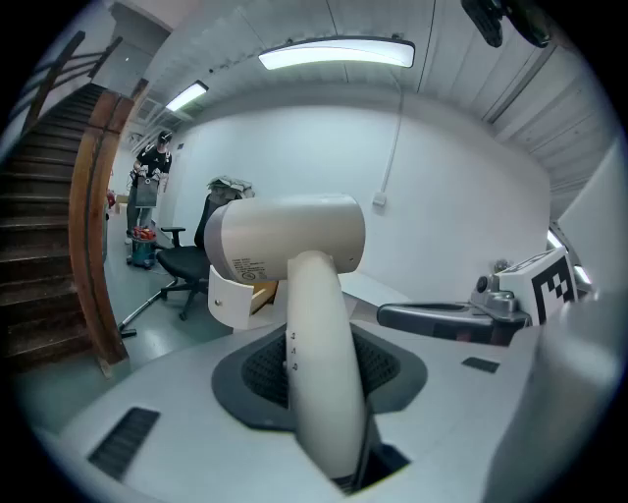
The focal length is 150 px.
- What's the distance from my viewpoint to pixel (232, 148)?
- 4.7 ft
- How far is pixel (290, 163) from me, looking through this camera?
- 4.0 ft
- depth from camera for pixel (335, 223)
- 0.4 ft
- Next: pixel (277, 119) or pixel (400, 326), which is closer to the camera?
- pixel (400, 326)
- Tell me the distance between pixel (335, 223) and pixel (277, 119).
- 6.0 ft
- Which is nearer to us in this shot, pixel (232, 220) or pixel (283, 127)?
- pixel (232, 220)
